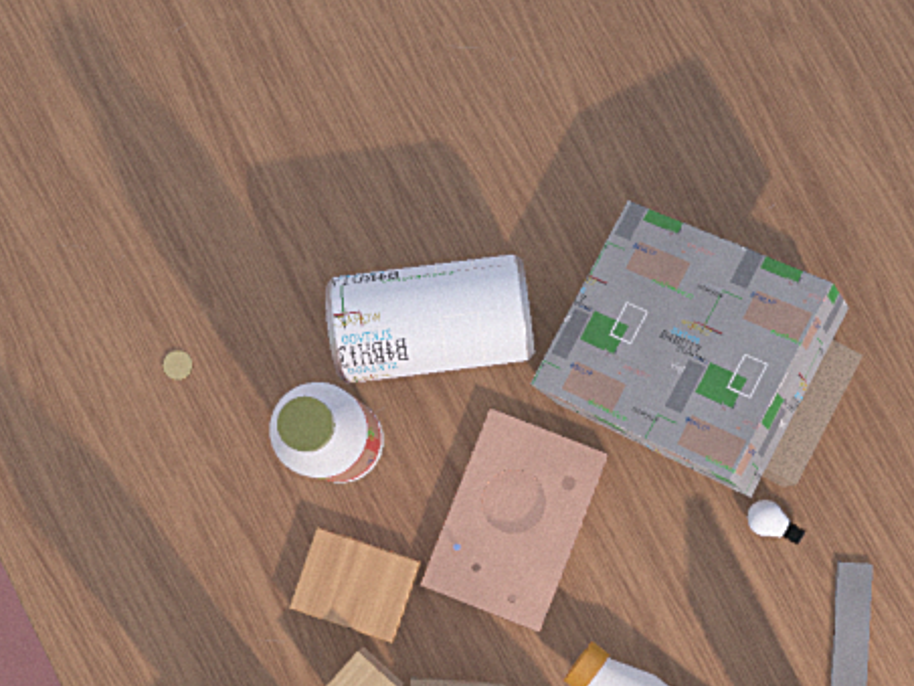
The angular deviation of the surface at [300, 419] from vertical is 90°.
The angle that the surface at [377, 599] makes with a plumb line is 90°.
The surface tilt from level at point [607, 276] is 25°.
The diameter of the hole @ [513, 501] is 1.6 inches.
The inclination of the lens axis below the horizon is 83°.
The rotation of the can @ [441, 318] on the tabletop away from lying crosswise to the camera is 7°.
